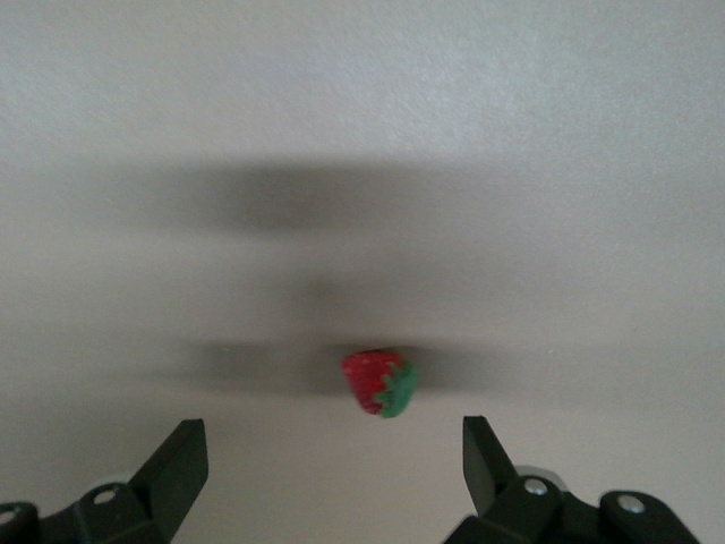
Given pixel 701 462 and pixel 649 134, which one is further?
pixel 701 462

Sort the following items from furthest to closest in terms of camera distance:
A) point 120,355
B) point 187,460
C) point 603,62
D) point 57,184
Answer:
point 120,355
point 57,184
point 603,62
point 187,460

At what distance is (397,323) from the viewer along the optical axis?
21.7 cm

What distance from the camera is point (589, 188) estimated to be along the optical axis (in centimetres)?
19.6

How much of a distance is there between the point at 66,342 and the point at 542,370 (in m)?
0.247

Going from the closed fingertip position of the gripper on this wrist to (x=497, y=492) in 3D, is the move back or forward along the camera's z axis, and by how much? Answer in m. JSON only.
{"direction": "back", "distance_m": 0.051}

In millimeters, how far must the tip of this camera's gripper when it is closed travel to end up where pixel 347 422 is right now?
73

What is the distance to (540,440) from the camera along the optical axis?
232 mm

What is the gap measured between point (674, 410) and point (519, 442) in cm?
8.0

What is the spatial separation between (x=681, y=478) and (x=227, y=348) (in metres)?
0.252

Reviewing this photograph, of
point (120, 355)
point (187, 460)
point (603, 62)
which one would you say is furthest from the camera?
point (120, 355)

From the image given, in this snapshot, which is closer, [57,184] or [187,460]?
[187,460]

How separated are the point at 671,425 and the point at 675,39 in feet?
0.604

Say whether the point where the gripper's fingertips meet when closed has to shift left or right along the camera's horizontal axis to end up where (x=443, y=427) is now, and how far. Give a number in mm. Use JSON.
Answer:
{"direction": "right", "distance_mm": 52}

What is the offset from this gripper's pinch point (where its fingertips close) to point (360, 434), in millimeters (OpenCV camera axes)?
(8, 27, 72)

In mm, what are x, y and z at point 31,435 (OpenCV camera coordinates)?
(-189, 91, 245)

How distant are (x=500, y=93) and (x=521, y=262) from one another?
3.00 inches

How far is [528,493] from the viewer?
10.5 cm

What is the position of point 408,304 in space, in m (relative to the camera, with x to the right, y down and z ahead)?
(0.021, 0.015, 0.214)

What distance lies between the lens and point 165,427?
0.787 ft

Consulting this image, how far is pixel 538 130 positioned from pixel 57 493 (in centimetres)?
32.7

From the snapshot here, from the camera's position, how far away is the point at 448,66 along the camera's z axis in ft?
0.606

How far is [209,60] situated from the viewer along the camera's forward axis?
0.188 metres

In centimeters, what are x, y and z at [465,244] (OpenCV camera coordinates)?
(4.7, -1.4, 20.5)

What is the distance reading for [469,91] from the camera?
187 mm

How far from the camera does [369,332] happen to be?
220 mm
